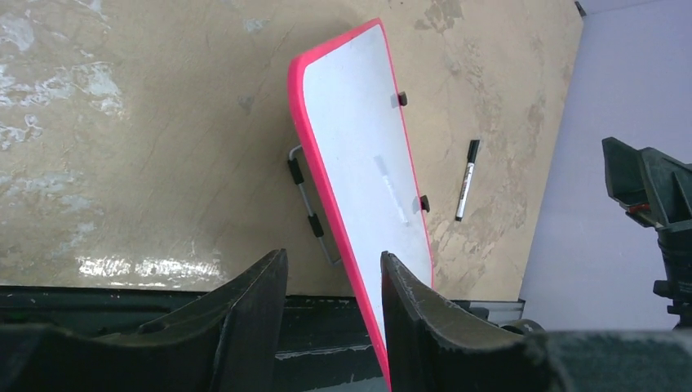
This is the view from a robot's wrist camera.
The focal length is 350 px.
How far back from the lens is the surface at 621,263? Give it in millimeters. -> That's 728 millimeters.
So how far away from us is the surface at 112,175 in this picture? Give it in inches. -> The camera is 10 inches from the surface at 112,175.
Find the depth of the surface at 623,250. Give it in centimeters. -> Roughly 73 centimeters from the viewpoint.
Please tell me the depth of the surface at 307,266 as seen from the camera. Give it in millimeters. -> 402 millimeters or so.
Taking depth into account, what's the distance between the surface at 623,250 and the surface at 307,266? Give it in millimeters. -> Close to 706 millimeters.
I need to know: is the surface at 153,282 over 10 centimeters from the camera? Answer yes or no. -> Yes.
